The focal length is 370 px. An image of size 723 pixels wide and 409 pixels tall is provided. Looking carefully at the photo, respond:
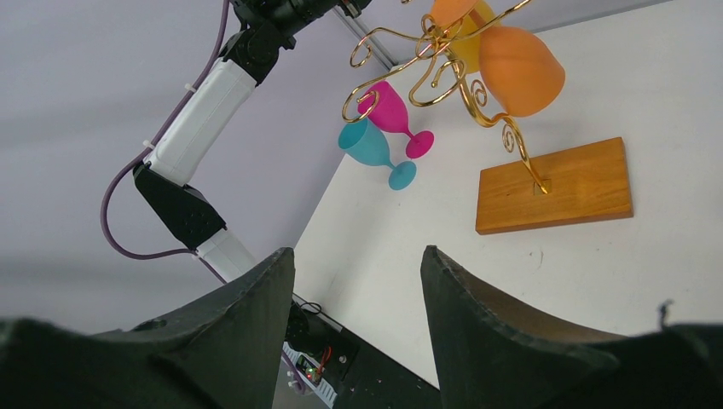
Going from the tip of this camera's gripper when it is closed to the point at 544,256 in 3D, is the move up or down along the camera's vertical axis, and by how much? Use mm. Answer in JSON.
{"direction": "down", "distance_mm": 52}

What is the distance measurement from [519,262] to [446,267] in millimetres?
481

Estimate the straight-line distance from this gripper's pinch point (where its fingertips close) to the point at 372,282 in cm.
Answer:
59.1

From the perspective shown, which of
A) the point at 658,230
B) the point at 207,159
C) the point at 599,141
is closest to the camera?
the point at 658,230

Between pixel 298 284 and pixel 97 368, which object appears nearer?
pixel 97 368

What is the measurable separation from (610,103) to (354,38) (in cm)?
70.5

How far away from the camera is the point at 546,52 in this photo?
41.3 cm

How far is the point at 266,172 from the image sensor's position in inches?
37.08

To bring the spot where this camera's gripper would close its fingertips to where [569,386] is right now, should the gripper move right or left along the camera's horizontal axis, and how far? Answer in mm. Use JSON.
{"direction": "right", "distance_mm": 30}

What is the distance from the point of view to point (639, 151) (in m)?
0.504

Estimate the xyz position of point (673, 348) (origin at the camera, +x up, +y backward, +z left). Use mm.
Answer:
(-13, -34, -29)

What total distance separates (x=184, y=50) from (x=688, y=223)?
36.11 inches

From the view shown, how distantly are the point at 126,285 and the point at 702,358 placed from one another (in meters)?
0.946

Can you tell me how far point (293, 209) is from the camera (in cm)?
100.6

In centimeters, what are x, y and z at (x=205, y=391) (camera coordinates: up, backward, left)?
(-3.2, -6.3, 2.7)

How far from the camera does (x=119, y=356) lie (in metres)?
0.044

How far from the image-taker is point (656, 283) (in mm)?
421

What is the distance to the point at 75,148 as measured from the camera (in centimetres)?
69.9

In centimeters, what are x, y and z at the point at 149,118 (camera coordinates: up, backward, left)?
(18.8, -76.5, 44.5)

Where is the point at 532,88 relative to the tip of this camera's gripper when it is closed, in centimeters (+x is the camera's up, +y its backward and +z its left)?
(15.5, -27.0, -19.7)

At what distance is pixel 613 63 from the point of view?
23.55 inches

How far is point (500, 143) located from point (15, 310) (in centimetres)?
96.0

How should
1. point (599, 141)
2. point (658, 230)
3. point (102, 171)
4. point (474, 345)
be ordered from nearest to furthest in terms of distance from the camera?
1. point (474, 345)
2. point (658, 230)
3. point (599, 141)
4. point (102, 171)

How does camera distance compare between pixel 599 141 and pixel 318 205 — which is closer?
pixel 599 141

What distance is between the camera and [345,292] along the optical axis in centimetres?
76.1

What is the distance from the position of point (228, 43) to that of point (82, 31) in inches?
15.36

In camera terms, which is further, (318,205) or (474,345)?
(318,205)
